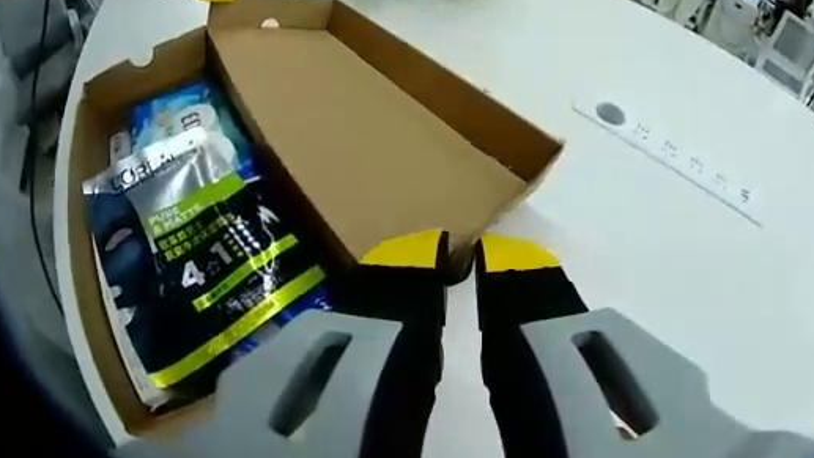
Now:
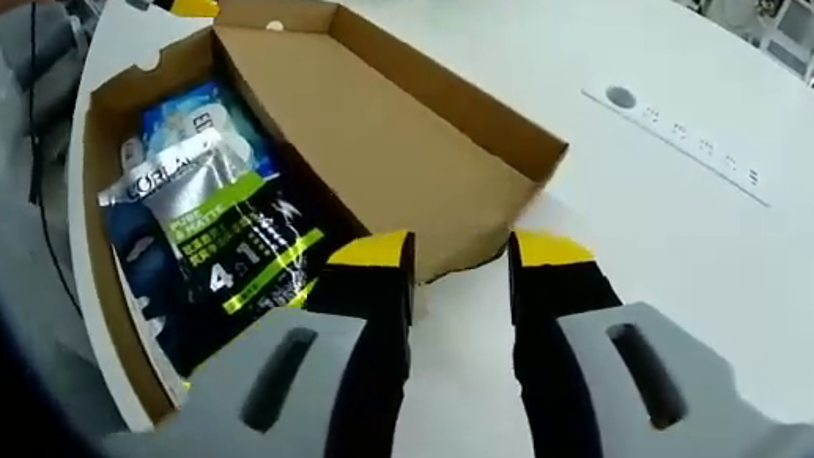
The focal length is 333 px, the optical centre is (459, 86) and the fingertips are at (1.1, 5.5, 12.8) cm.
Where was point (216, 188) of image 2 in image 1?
[197, 186]
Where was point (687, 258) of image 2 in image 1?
[674, 276]
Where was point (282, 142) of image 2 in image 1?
[263, 145]
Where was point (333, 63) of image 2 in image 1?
[326, 60]
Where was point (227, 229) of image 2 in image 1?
[204, 228]
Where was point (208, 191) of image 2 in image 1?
[189, 188]
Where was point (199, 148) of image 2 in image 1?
[184, 146]
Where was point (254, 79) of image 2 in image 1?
[241, 81]
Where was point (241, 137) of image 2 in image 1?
[226, 138]
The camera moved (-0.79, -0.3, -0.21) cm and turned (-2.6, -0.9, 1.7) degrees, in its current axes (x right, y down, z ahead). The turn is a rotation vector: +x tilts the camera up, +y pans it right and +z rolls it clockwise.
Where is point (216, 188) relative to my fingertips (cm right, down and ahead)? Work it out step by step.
Same point in image 1: (197, 186)
Lens distortion: too large to triangulate
Depth by eye: about 15.8 cm
Right of the camera: about -15.1 cm
Down from the camera: about 6.3 cm
From the fingertips = (right, down, depth) - fingertips = (-15.1, 6.3, 15.8) - (1.1, 5.5, 12.8) = (-16.2, 0.8, 3.0) cm
Between the fingers? no
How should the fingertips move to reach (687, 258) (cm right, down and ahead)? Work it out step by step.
Same point in image 1: (674, 276)
Lens distortion: too large to triangulate
Depth by eye: about 20.4 cm
Right of the camera: about 19.3 cm
Down from the camera: about 14.6 cm
From the fingertips = (right, down, depth) - fingertips = (19.3, 14.6, 20.4) - (1.1, 5.5, 12.8) = (18.2, 9.1, 7.6) cm
Between the fingers? no
